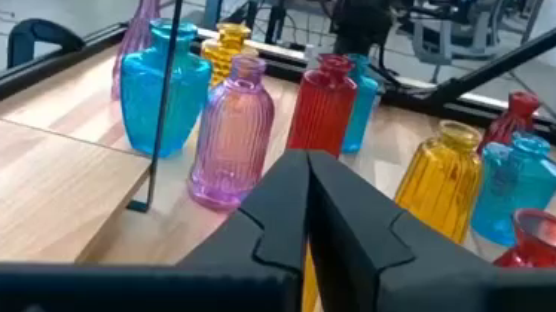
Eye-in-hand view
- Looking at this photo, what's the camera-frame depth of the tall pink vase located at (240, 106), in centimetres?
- 39cm.
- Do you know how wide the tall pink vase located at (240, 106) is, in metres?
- 0.06m.
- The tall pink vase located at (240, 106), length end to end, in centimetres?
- 13cm.
